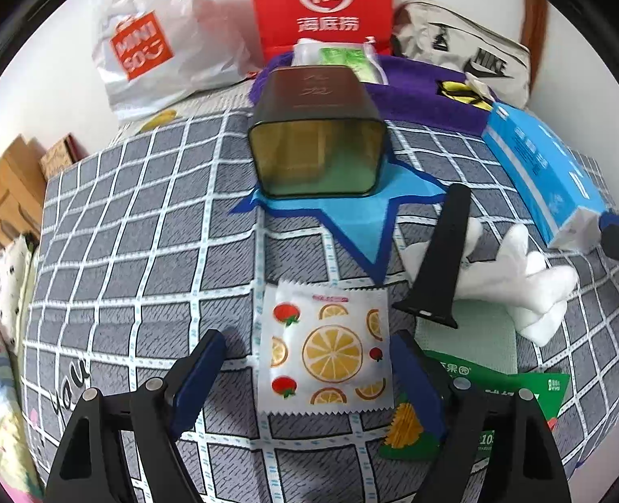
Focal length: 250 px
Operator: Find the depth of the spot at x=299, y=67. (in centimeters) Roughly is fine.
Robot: 17 centimeters from the camera.
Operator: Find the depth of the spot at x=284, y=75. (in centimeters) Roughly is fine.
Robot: 16 centimeters from the camera.
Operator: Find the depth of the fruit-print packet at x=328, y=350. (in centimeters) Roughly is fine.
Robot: 10 centimeters from the camera.
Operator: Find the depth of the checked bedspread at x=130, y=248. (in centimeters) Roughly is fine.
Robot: 15 centimeters from the camera.
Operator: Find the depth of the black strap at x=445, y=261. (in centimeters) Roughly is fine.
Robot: 11 centimeters from the camera.
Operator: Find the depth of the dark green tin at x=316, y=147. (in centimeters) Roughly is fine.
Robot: 14 centimeters from the camera.
